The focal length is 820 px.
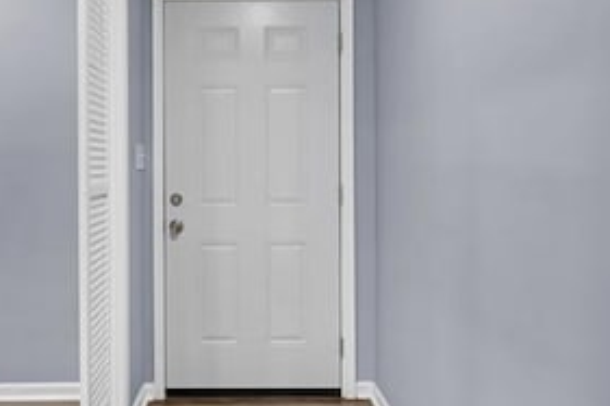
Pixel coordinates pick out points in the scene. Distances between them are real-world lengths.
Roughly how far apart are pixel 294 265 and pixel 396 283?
0.75 meters

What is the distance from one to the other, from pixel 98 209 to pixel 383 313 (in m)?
1.65

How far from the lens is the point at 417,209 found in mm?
3204

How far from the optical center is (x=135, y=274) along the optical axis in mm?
3807

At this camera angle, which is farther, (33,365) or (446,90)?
(33,365)

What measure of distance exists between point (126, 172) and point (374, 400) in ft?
5.73

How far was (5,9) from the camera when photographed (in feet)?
13.5

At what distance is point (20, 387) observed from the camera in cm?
421

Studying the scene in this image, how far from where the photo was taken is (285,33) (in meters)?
4.24

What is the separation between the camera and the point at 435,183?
2.91 m

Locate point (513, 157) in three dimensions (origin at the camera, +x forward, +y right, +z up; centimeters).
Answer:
(206, 51, 11)

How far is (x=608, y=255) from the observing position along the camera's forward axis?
1.53 m

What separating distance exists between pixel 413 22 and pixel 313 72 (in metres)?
1.09

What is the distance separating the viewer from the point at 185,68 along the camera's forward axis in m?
4.20

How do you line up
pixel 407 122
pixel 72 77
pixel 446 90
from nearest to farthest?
pixel 446 90 < pixel 407 122 < pixel 72 77

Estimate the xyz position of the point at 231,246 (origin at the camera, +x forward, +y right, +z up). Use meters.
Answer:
(4.29, -0.39, -0.22)

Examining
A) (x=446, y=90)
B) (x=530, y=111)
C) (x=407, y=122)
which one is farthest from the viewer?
(x=407, y=122)

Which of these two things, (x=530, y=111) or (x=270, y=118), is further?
(x=270, y=118)

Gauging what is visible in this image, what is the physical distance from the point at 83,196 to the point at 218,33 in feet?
5.35

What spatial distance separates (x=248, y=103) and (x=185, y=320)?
3.89 ft

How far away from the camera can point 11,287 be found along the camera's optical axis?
4190mm

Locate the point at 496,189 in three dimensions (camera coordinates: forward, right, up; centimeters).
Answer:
(220, 50, 4)

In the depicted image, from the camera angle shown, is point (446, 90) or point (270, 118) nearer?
point (446, 90)
